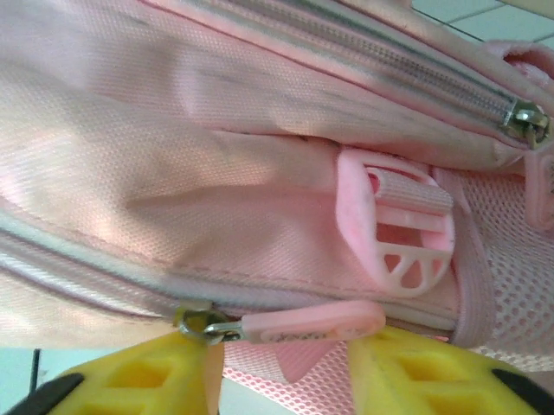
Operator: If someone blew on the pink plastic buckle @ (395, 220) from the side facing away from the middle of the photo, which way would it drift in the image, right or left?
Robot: left
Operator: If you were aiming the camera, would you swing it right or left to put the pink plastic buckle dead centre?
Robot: right
